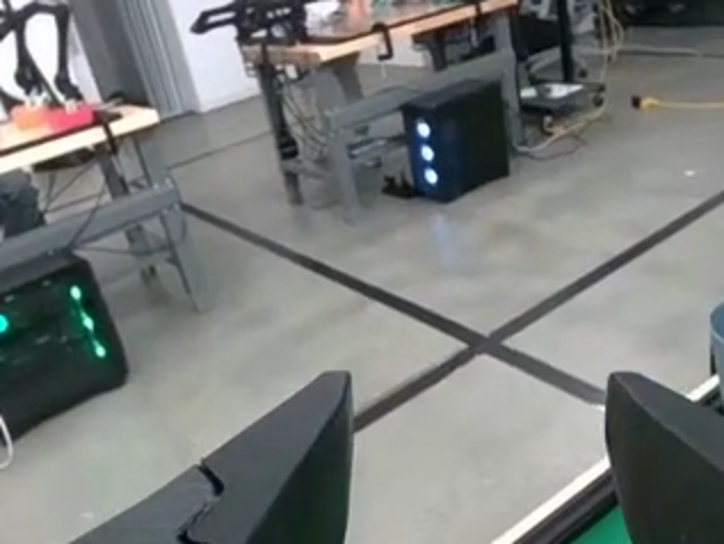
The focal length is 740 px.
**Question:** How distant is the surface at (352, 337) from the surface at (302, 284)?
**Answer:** They're about 1.8 ft apart.

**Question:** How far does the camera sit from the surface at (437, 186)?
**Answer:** Around 11.4 ft.

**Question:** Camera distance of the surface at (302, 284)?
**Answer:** The camera is 10.0 ft from the surface at (302, 284).

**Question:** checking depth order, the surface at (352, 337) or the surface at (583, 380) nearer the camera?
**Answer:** The surface at (583, 380), it seems.

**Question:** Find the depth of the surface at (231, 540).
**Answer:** Somewhere near 0.2 ft.

